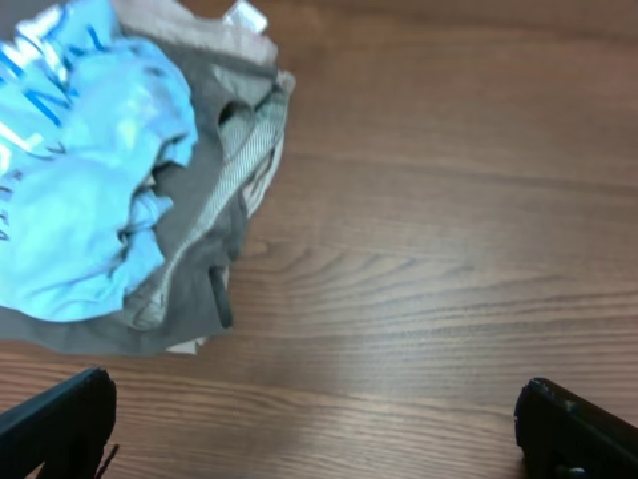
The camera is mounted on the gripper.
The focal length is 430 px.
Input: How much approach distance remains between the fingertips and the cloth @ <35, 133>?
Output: 0.236 m forward.
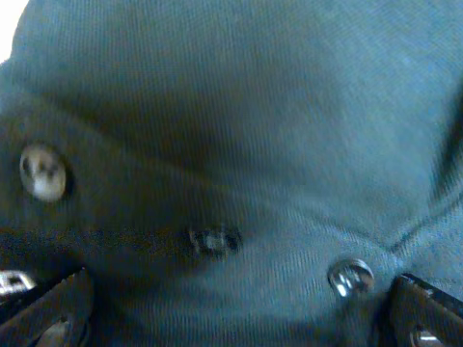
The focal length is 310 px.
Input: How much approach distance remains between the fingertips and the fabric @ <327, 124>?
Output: 0.020 m forward.
